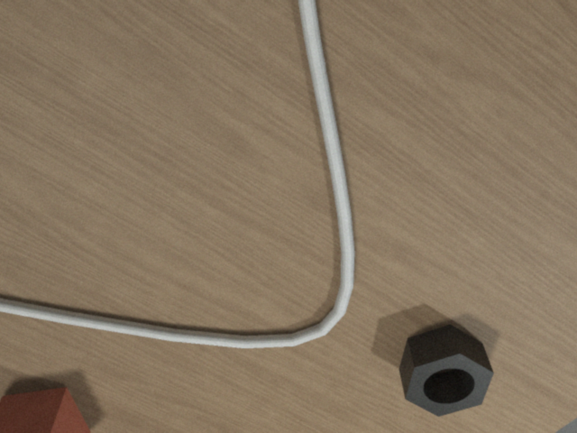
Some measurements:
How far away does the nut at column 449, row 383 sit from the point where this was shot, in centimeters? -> Around 33.6 cm
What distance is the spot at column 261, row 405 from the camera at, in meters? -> Around 0.355 m
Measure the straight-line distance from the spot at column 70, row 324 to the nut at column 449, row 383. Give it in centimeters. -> Around 19.2 cm
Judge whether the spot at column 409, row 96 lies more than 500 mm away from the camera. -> No
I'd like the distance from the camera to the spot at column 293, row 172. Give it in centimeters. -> Around 27.6 cm
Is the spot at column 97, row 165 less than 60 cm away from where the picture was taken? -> Yes
